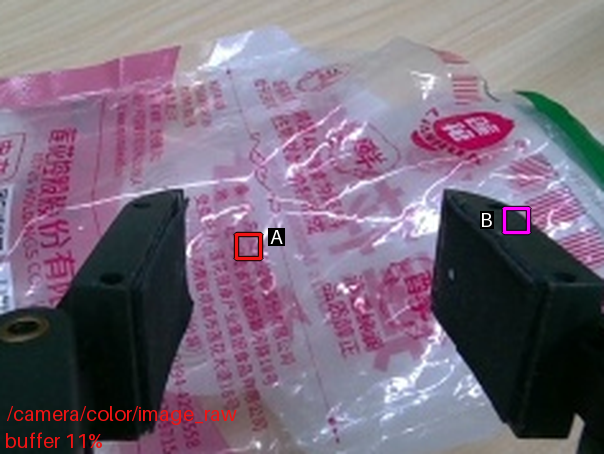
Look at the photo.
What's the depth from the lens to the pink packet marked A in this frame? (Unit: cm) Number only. 13.6
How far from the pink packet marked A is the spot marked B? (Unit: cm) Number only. 6.6
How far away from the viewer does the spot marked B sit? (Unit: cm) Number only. 9.1
